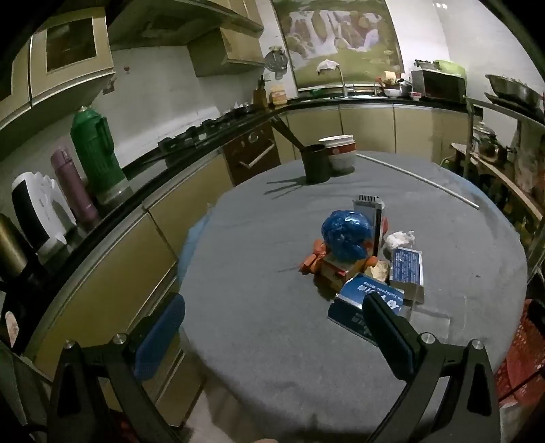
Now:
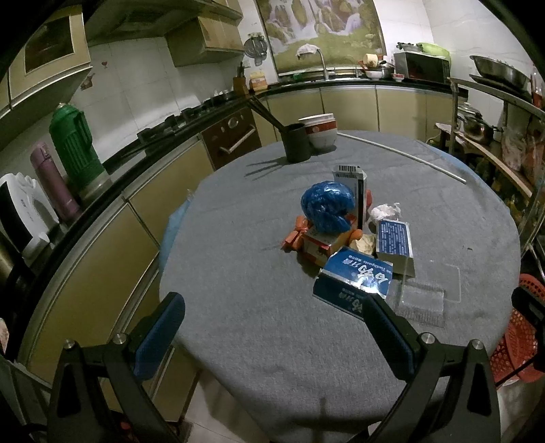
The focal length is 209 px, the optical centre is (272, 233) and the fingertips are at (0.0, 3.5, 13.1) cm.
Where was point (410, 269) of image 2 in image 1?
[420, 296]
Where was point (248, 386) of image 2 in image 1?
[259, 399]
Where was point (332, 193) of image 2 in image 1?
[352, 223]
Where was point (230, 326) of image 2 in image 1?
[244, 342]
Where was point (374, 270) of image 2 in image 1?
[387, 297]
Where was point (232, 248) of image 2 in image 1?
[250, 267]
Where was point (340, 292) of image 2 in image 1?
[353, 316]
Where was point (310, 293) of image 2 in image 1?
[324, 316]
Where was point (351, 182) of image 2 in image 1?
[370, 211]
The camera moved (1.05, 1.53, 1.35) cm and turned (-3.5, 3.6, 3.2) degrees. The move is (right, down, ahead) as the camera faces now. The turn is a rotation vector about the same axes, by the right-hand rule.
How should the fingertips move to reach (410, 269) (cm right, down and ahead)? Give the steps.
Same point in image 1: (420, 296)
Lens distortion: too large to triangulate
Depth ≈ 24.3 cm
Right of the camera ≈ 19.3 cm
Down from the camera ≈ 5.1 cm
Offset = (right, down, depth) - fingertips = (19.3, 5.1, 24.3) - (0.0, 3.5, 13.1) = (19.3, 1.6, 11.2) cm
Would closing now pinch that exact spot? no
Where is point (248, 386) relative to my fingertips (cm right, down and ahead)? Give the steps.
Same point in image 1: (259, 399)
Lens distortion: too large to triangulate
Depth ≈ 19.8 cm
Right of the camera ≈ -2.8 cm
Down from the camera ≈ 18.1 cm
Offset = (right, down, depth) - fingertips = (-2.8, 18.1, 19.8) - (0.0, 3.5, 13.1) = (-2.8, 14.6, 6.7) cm
Would closing now pinch that exact spot? no
